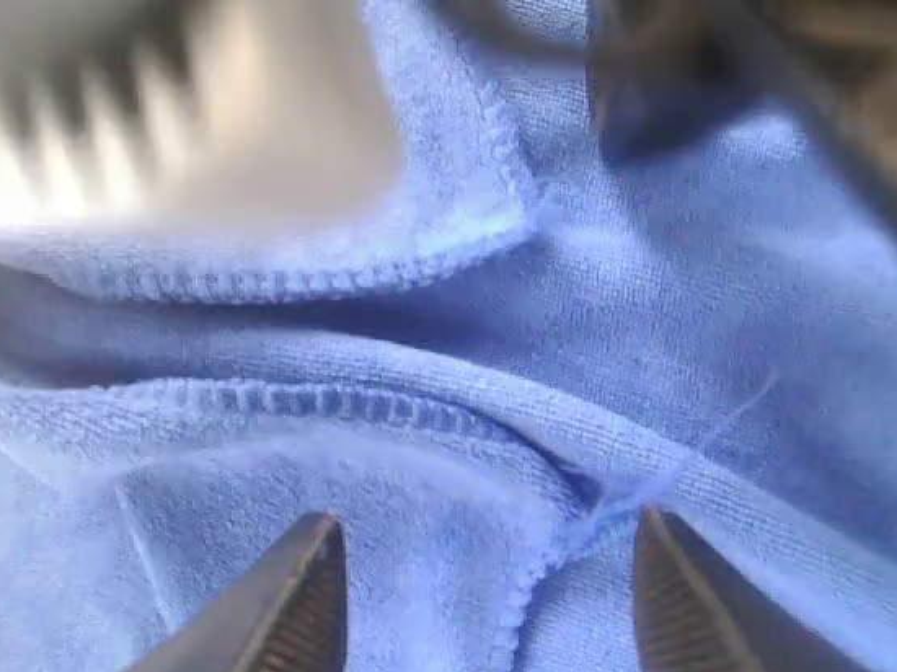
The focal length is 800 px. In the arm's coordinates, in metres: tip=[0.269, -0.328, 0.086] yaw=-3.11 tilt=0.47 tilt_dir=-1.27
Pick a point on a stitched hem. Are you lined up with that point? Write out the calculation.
Stitched hem: pixel (519, 604)
Where the gripper would land: (516, 527)
Offset right in the image: about 0.000 m
Offset up in the image: about -0.017 m
Image right, in the arm's axes = (cos(yaw), sin(yaw)) = (cos(-3.11), sin(-3.11)) = (-1.000, -0.032)
Image up, in the arm's axes = (-sin(yaw), cos(yaw)) = (0.032, -1.000)
Move = offset right * image right + offset up * image up = 0.000 * (-1.000, -0.032) + (-0.017) * (0.032, -1.000) = (-0.001, 0.017) m
Target = tip + move = (0.269, -0.328) + (-0.001, 0.017) = (0.268, -0.311) m
Distance to move = sqrt((-0.001)^2 + 0.017^2) = 0.017 m
Lined up (within 0.02 m)? 0.017 < 0.02, so yes
